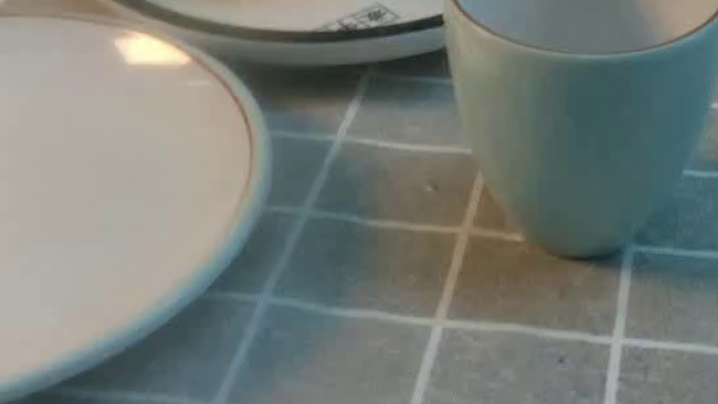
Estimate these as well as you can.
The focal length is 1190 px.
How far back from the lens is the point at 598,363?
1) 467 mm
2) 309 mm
2
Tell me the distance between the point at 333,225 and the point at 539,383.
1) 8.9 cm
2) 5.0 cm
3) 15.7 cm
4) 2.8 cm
1
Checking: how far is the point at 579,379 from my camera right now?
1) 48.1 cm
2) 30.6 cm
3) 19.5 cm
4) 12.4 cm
2
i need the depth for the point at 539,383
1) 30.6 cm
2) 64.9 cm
1
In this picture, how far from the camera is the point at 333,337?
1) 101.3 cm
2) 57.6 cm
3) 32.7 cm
3
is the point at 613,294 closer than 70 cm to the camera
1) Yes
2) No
1
